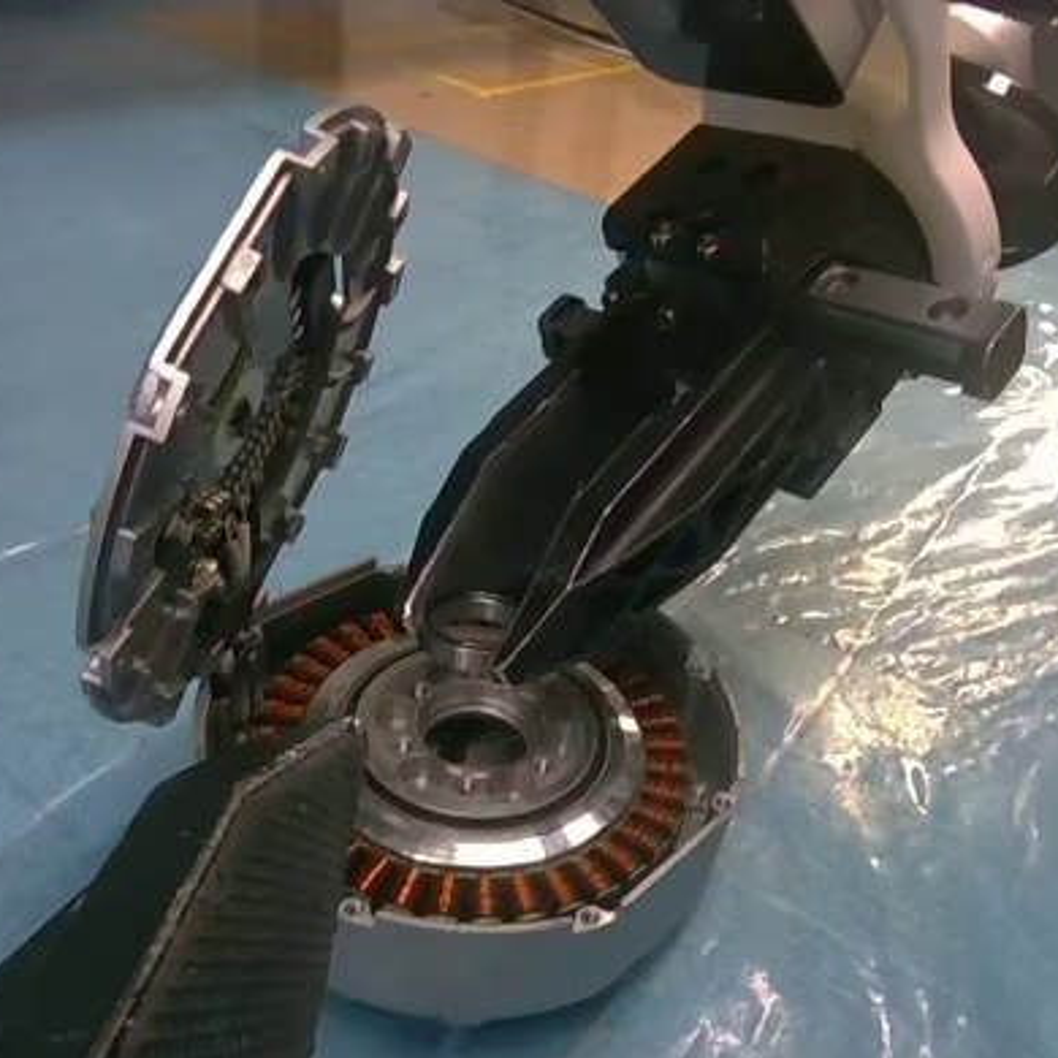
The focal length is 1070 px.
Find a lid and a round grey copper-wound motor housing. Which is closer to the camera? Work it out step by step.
Lid: pixel (259, 364), depth: about 14.3 cm
Round grey copper-wound motor housing: pixel (535, 842), depth: about 17.4 cm
Compare the depths: 14.3 < 17.4
Closer to the camera: lid
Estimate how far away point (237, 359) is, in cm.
13.3
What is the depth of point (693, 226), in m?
0.179
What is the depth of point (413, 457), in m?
0.308
